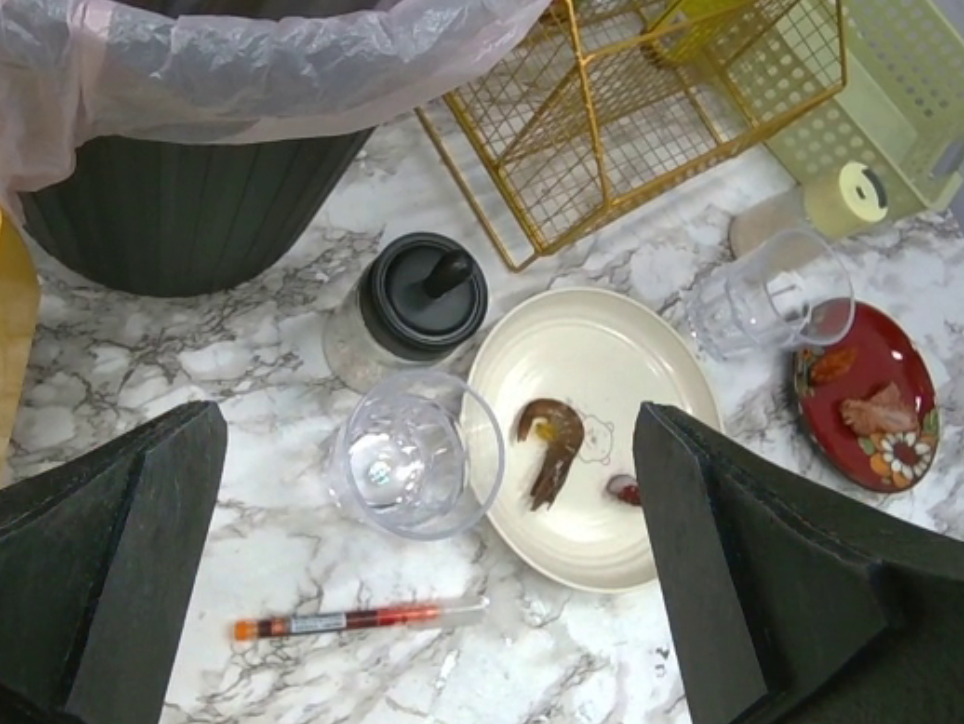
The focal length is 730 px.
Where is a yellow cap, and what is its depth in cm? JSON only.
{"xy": [849, 200], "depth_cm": 50.8}
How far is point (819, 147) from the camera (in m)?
0.615
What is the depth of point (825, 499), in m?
0.092
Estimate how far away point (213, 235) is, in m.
0.325
